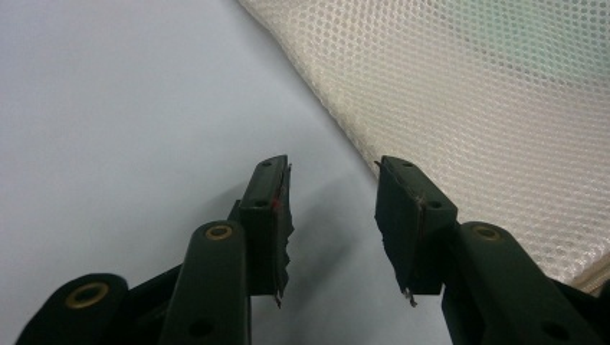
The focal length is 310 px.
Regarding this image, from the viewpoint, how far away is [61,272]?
0.363ft

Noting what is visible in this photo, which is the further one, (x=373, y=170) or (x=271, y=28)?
(x=271, y=28)

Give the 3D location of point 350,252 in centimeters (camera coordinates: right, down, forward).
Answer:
(1.7, 3.0, 11.9)

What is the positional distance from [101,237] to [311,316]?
3.27 inches

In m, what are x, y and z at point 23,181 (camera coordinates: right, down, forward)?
(-0.112, 0.004, 0.123)

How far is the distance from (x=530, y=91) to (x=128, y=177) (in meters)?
0.19

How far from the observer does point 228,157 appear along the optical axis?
13.2 centimetres

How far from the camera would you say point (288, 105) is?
144mm

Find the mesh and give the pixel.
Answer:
[466, 94]

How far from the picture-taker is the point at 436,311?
11.2 centimetres

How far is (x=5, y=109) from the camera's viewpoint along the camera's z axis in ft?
0.44

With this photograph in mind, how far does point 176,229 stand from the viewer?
0.390 feet

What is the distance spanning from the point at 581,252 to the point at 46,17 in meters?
0.27

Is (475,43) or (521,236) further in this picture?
(475,43)

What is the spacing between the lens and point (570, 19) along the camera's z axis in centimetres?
16.5

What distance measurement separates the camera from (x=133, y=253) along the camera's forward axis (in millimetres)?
114

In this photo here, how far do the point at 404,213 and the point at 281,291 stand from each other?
3.8 cm

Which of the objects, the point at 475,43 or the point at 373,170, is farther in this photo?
the point at 475,43
